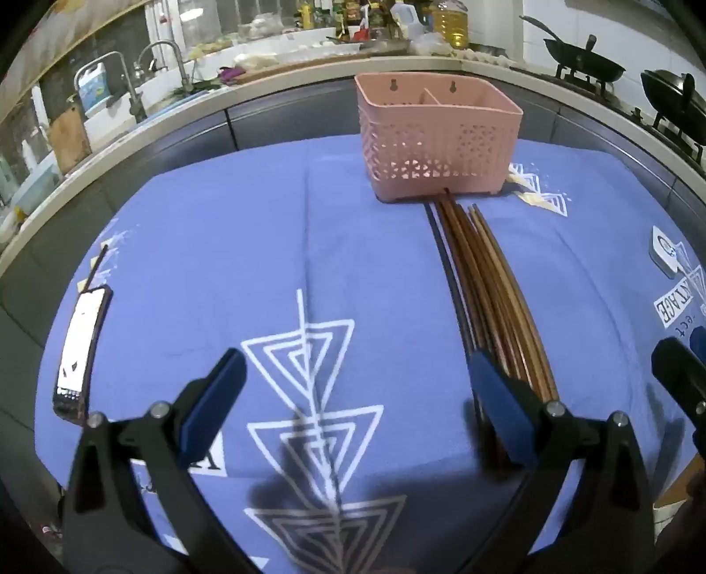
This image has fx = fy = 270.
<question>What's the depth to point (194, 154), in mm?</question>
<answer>approx. 530mm</answer>
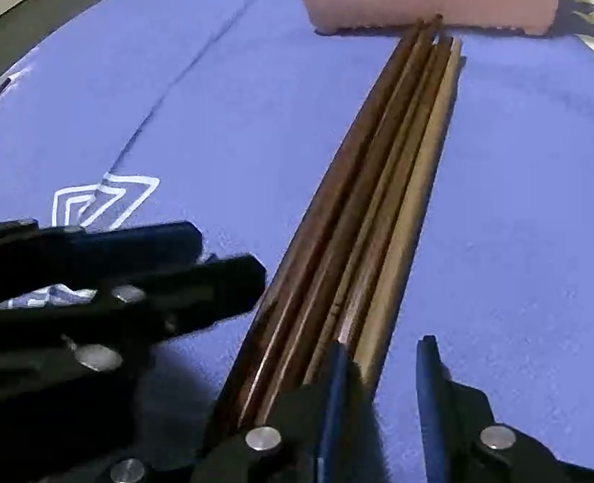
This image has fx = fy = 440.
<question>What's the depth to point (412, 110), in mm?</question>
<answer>approx. 189mm</answer>
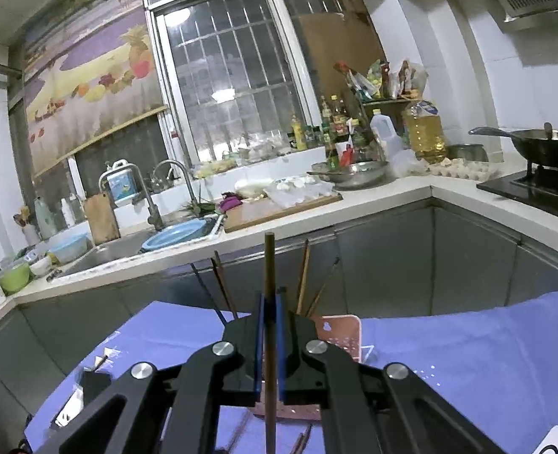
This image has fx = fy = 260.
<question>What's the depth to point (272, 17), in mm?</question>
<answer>approx. 1180mm</answer>
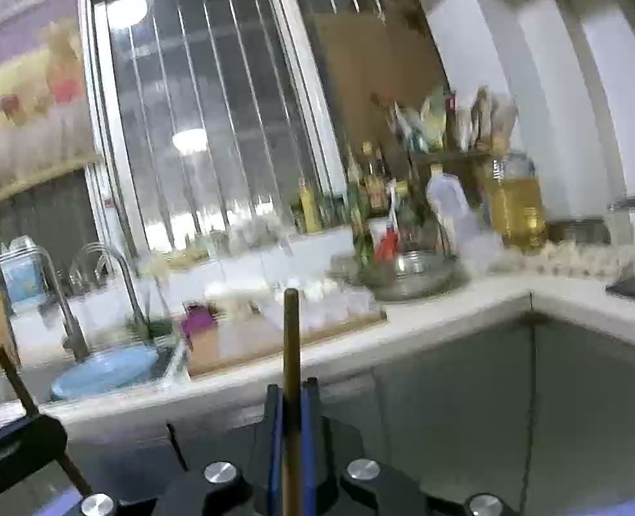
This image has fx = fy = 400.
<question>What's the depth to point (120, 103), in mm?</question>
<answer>approx. 1234mm</answer>
